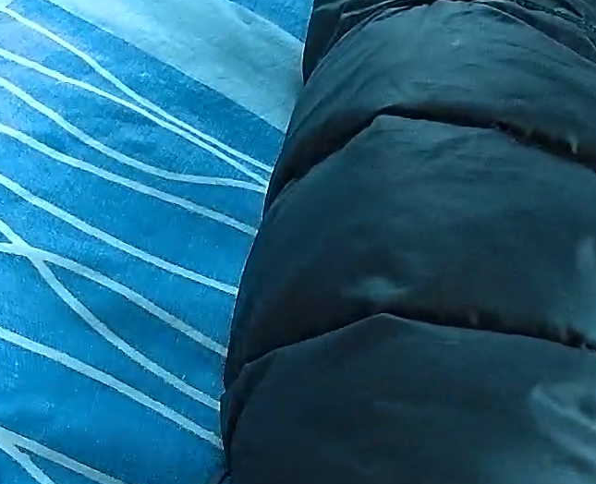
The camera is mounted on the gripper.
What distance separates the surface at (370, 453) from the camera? 81 mm from the camera.
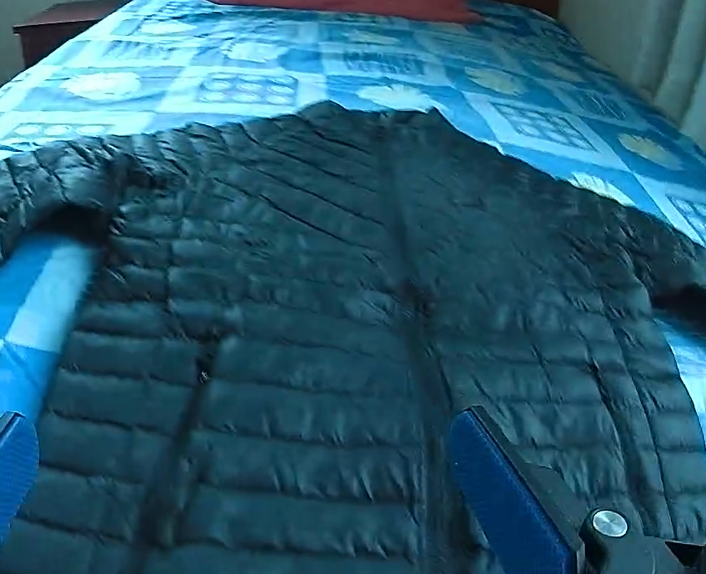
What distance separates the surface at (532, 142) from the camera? 741 mm from the camera.
